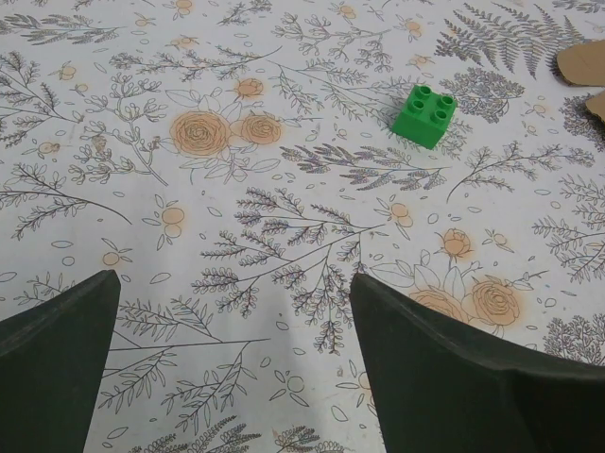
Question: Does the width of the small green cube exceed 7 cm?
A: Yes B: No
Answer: B

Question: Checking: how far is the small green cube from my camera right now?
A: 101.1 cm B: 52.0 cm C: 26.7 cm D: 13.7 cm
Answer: C

